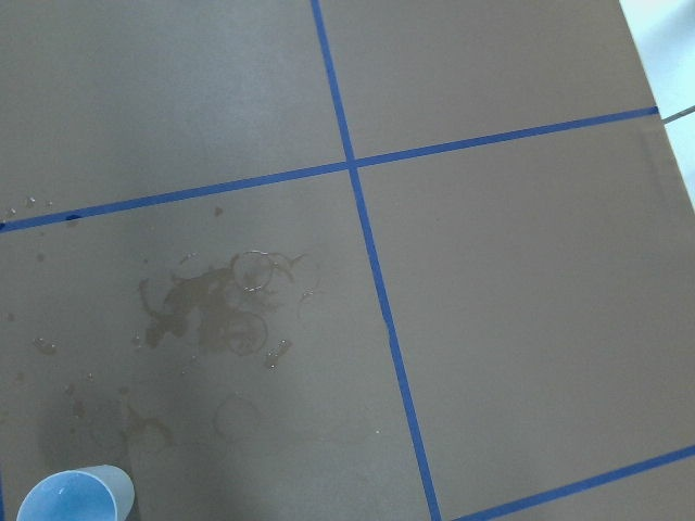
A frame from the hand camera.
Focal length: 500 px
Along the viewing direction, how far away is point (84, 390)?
49.4 cm

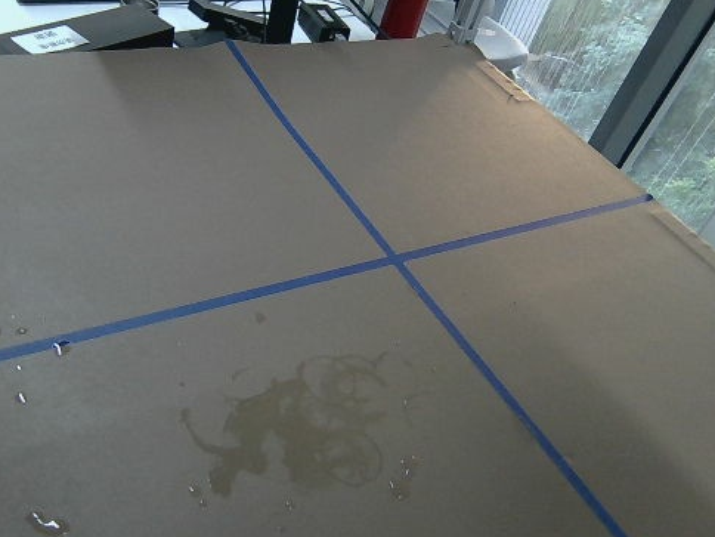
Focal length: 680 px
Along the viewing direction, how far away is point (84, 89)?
70.5 cm

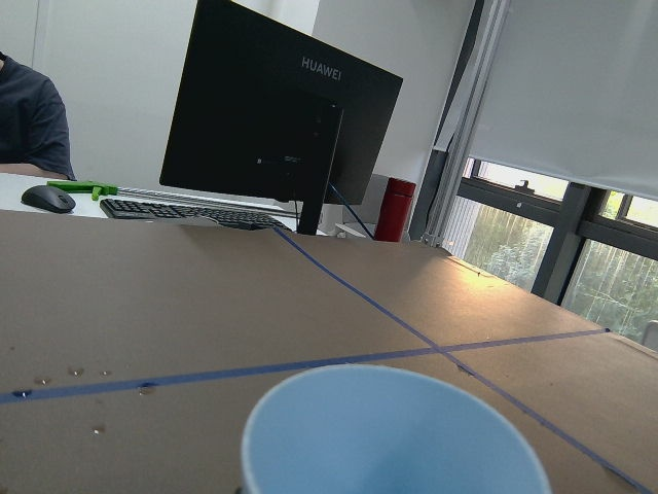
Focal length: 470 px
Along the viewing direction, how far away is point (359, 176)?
111.5 cm

